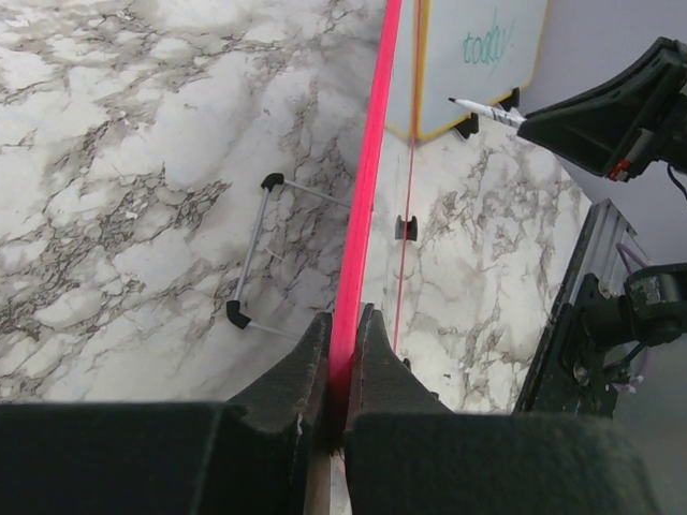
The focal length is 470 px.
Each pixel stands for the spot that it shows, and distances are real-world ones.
- How far from the point at [278, 62] is the point at [599, 339]? A rough figure will do.
- 54 cm
- Give me the direct distance from the point at [385, 214] to the point at [13, 278]. A rough figure will do.
- 33 cm
- Measure the point at [362, 45] to the point at [98, 251], straight line. A rough figure will do.
- 44 cm
